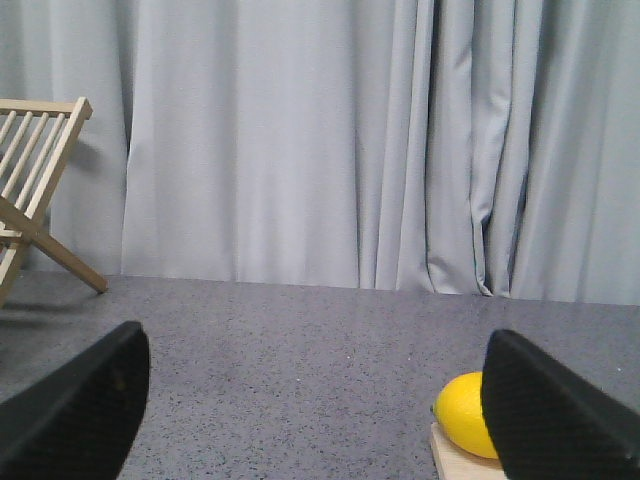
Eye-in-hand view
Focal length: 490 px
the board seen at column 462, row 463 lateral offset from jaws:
right: 11.8 cm
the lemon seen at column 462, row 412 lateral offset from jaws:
right: 11.7 cm
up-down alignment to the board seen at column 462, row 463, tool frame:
down: 25.4 cm
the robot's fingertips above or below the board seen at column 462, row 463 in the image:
above
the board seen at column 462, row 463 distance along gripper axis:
21.0 cm
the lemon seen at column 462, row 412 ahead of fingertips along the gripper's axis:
21.9 cm
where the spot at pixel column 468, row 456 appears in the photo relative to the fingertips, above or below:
below
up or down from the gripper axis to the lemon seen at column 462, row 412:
down
